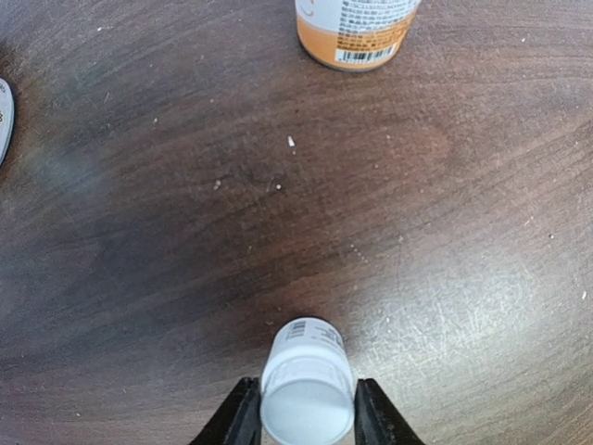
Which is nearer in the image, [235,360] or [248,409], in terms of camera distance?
[248,409]

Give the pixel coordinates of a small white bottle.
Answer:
[308,387]

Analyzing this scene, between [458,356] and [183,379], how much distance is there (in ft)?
0.466

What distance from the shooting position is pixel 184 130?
0.459 ft

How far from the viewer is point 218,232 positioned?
140 millimetres

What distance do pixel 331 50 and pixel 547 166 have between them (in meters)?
0.132

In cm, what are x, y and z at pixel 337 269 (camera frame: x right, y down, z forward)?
(1.5, 1.7, 13.9)

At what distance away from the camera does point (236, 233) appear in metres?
0.140

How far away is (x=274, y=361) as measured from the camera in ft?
0.335

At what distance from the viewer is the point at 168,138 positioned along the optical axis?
0.460ft

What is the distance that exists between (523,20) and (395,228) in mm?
167

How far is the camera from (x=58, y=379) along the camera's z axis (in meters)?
0.144

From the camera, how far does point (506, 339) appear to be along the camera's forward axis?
13.8 centimetres

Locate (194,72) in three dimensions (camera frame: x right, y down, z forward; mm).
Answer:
(-57, -82, 139)

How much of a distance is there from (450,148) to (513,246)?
2.39 inches

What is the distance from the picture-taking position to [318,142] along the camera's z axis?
139 mm

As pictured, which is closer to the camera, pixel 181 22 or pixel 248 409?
pixel 248 409
